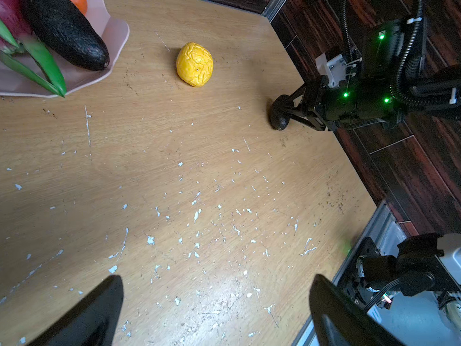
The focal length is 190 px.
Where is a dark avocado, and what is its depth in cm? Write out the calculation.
Pixel: (58, 23)
Edge pixels: (49, 47), (83, 15)
Apparent span = √((83 − 49)² + (47 − 15)²) = 47 px
Real span ≈ 4.8 cm
Distance = focal length × real span / apparent span = 190 × 4.8 / 47 = 19.4 cm
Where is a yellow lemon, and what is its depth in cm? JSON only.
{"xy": [194, 59], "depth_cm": 33.9}
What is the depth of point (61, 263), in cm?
20.1
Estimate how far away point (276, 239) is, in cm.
35.7
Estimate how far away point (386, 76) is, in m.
0.273
